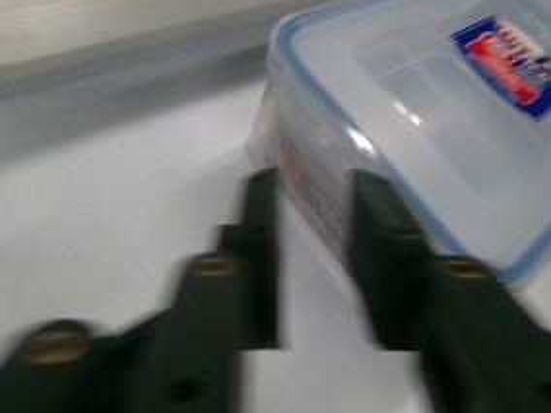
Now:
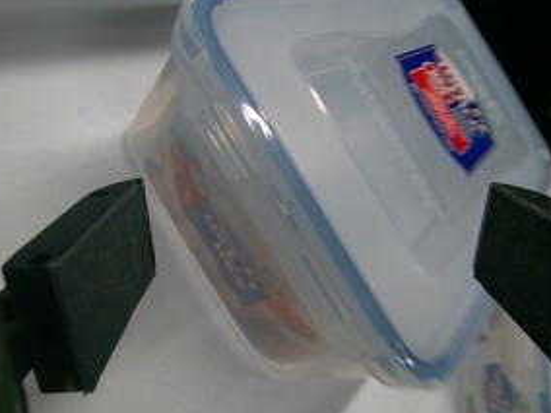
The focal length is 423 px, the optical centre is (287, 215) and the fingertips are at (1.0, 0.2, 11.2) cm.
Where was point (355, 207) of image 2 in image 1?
[419, 159]
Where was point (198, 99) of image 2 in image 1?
[288, 99]
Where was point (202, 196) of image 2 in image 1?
[305, 174]
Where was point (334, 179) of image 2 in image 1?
[397, 140]
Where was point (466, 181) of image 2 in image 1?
[535, 126]
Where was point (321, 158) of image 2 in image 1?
[384, 126]
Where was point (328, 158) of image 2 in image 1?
[389, 124]
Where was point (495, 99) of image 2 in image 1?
out of view
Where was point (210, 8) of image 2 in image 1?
[288, 37]
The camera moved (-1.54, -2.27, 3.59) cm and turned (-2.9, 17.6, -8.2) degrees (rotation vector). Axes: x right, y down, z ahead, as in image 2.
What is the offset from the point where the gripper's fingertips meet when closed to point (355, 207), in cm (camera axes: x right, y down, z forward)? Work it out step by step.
Match in image 1: (419, 159)
Lens distortion: small
Corrected for the turn = (419, 159) rotated by (2.9, -17.6, 8.2) degrees = (294, 150)
Parallax in x = 294 − 355 = -61 px
Pixels from centre = 294 − 287 = 7 px
Depth = (focal length × move right − pixels from centre × move ahead) / parallax = (423 × (-1.54) − 7 × 3.59) / (-61) = (-651.42 − 25.13) / (-61) = -676.55 / (-61) = 11.1 cm
Right of the camera = (x − centre x) × depth / focal length = (355 − 287) × 11.1 / 423 = 1.8 cm
Down from the camera = (y − centre y) × depth / focal length = (207 − 215) × 11.1 / 423 = -0.2 cm
From the fingertips = (right, down, depth) − fingertips = (1.8, -0.2, 11.1) − (1.0, 0.2, 11.2) = (0.8, -0.4, -0.1) cm
Between the fingers? yes
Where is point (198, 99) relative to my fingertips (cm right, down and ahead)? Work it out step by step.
Match in image 1: (288, 99)
Lens distortion: small
Corrected for the turn = (288, 99) rotated by (2.9, -17.6, 8.2) degrees = (173, 62)
Parallax in y = 62 − 99 = -37 px
Pixels from centre = 62 − 215 = -153 px
Depth = (focal length × move down − pixels from centre × move ahead) / parallax = (423 × (-2.27) − (-153) × 3.59) / (-37) = (-960.21 − (-549.27)) / (-37) = -410.94 / (-37) = 11.1 cm
Right of the camera = (x − centre x) × depth / focal length = (198 − 287) × 11.1 / 423 = -2.3 cm
Down from the camera = (y − centre y) × depth / focal length = (99 − 215) × 11.1 / 423 = -3.0 cm
From the fingertips = (right, down, depth) − fingertips = (-2.3, -3.0, 11.1) − (1.0, 0.2, 11.2) = (-3.3, -3.2, -0.1) cm
Between the fingers? no
